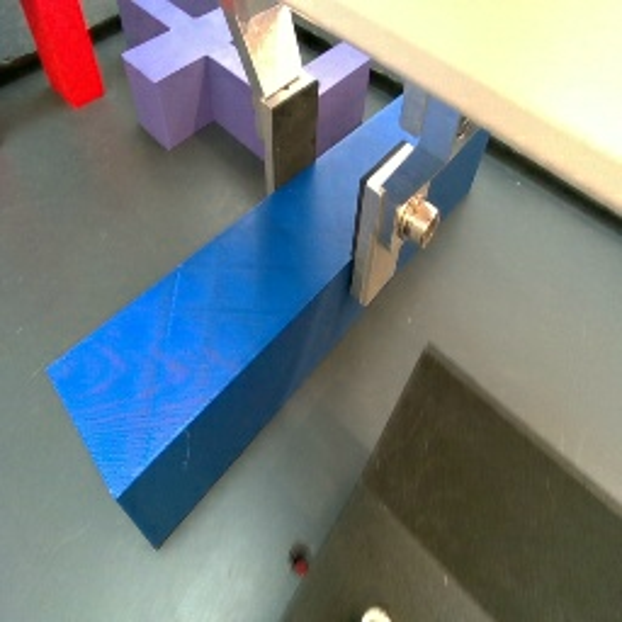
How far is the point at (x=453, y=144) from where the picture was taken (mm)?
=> 106
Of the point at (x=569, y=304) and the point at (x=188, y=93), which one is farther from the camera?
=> point at (x=188, y=93)
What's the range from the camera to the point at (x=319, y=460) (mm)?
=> 134
